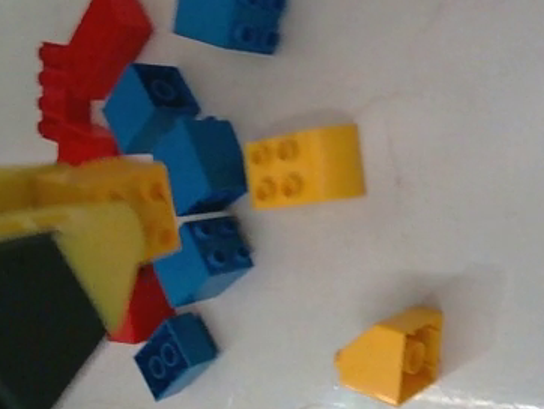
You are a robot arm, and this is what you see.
| the spot at pixel (6, 230)–the spot at pixel (48, 11) distance (m) | 0.32 |
| camera proximity the spot at pixel (220, 196) vs the spot at pixel (35, 229) | spot at pixel (35, 229) |
| closest between the spot at pixel (74, 257) and the spot at pixel (388, 23) | spot at pixel (74, 257) |
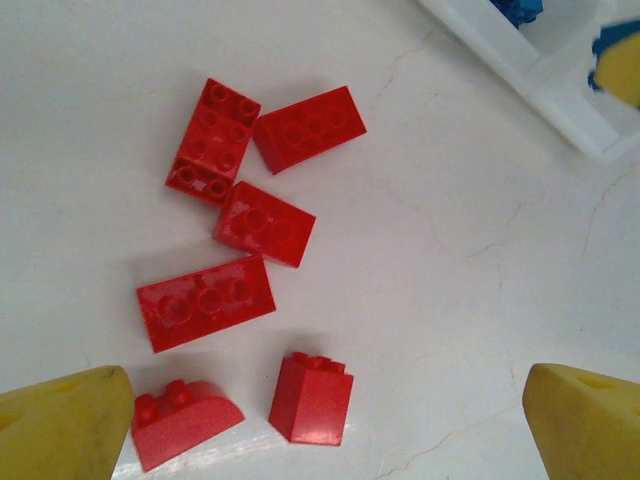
| the spot at pixel (610, 461)–the spot at pixel (155, 52) distance (m) | 0.25 |
| camera proximity the spot at pixel (63, 103) vs the spot at pixel (591, 441) | spot at pixel (591, 441) |
| closest between the spot at pixel (155, 52) and the spot at pixel (520, 460) | spot at pixel (155, 52) |
